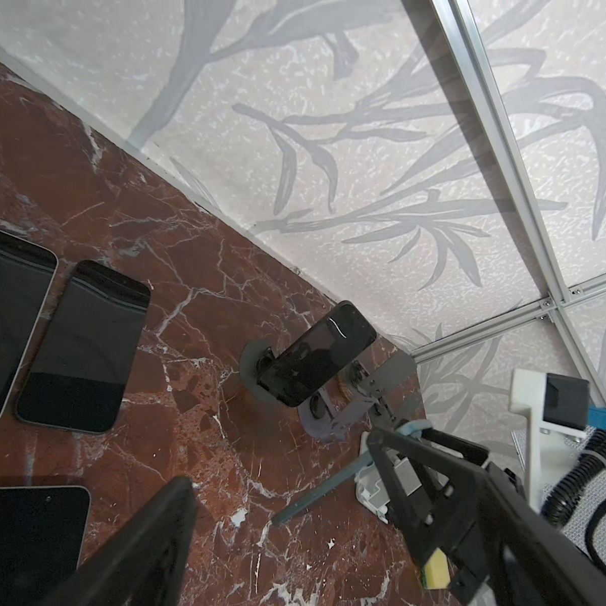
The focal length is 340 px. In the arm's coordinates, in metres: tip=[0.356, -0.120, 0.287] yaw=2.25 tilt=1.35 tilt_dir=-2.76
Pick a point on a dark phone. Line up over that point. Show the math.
Dark phone: pixel (16, 544)
Where the gripper would land: (3, 580)
Offset right in the image ≈ -0.003 m
Offset up in the image ≈ 0.018 m
Image right, in the arm's axes = (cos(yaw), sin(yaw)) = (cos(2.25), sin(2.25)) = (-0.628, 0.778)
Image up, in the arm's axes = (-sin(yaw), cos(yaw)) = (-0.778, -0.628)
Move = offset right × image right + offset up × image up = -0.003 × (-0.628, 0.778) + 0.018 × (-0.778, -0.628) = (-0.012, -0.014) m
New position = tip + move = (0.356, -0.120) + (-0.012, -0.014) = (0.344, -0.134) m
Length of the move = √((-0.012)² + (-0.014)²) = 0.018 m
Lined up to begin with (within 0.02 m)? 0.018 < 0.02, so yes
